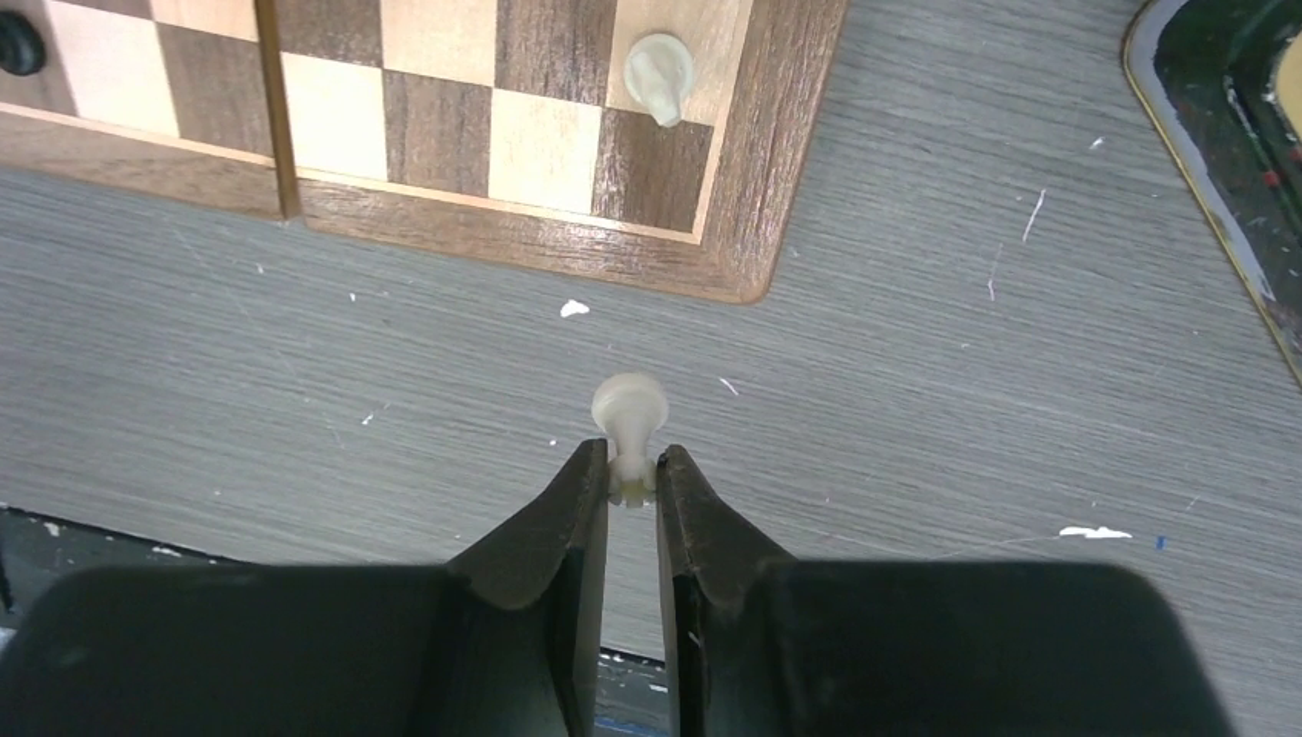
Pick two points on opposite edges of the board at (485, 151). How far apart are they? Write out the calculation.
Real span ~ 14.4 cm
Opposite edges: (294, 151), (805, 151)
Apparent span = 805 - 294 = 511 px
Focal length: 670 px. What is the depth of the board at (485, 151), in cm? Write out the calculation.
Distance from the camera = focal length * real span / apparent span = 670 * 14.4 / 511 = 18.9 cm
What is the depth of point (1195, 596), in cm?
29.1
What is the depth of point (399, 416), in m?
0.275
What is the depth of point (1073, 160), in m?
0.197
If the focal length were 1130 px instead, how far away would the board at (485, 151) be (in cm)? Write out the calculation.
Distance from the camera = focal length * real span / apparent span = 1130 * 14.4 / 511 = 31.8 cm
